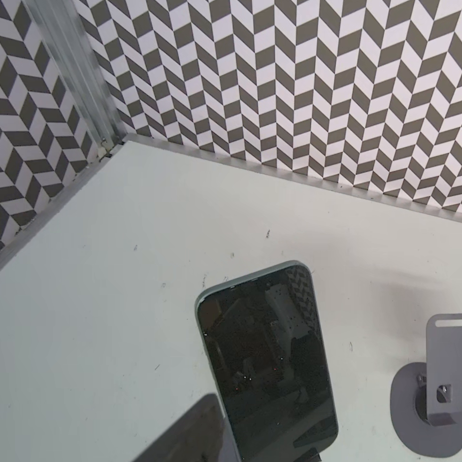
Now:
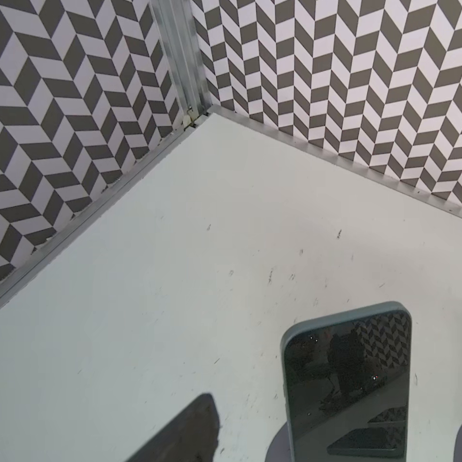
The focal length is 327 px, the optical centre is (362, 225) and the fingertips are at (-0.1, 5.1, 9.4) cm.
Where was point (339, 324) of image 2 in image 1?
[245, 285]
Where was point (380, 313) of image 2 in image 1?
[281, 272]
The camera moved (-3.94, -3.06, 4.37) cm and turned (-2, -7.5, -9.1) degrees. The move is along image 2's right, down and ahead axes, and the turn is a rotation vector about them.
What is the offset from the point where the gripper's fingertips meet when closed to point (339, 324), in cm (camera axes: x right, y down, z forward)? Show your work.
Match in image 1: (245, 285)
Lens distortion: small
Without the rotation = (245, 285) rotated by (2, 7.5, 9.1) degrees = (285, 256)
Shift in y = 256 - 324 = -68 px
Pixels from centre = 256 - 225 = 31 px
Depth = (focal length · move down - pixels from centre · move ahead) / shift = (327 · (-3.06) - 31 · 4.37) / (-68) = (-1000.62 - 135.47) / (-68) = -1136.09 / (-68) = 16.7 cm
Right of the camera ≈ -1.2 cm
Down from the camera ≈ 4.7 cm
From the fingertips = (right, down, depth) - fingertips = (-1.2, 4.7, 16.7) - (-0.1, 5.1, 9.4) = (-1.1, -0.4, 7.3) cm
Would the fingertips close on that exact spot? no
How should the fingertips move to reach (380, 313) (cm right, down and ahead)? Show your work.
Match in image 1: (281, 272)
Lens distortion: small
Without the rotation = (281, 272) rotated by (2, 7.5, 9.1) degrees = (320, 250)
Shift in y = 250 - 313 = -63 px
Pixels from centre = 250 - 225 = 25 px
Depth = (focal length · move down - pixels from centre · move ahead) / shift = (327 · (-3.06) - 25 · 4.37) / (-63) = (-1000.62 - 109.25) / (-63) = -1109.87 / (-63) = 17.6 cm
Right of the camera ≈ 0.9 cm
Down from the camera ≈ 4.4 cm
From the fingertips = (right, down, depth) - fingertips = (0.9, 4.4, 17.6) - (-0.1, 5.1, 9.4) = (1.0, -0.7, 8.2) cm
Would the fingertips close on that exact spot? no
